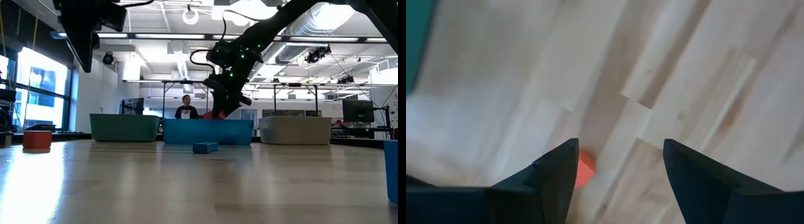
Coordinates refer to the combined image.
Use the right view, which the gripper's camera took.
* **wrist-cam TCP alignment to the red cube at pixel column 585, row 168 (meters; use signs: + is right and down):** (-0.035, 0.085)
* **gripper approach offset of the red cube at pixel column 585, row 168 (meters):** 0.104
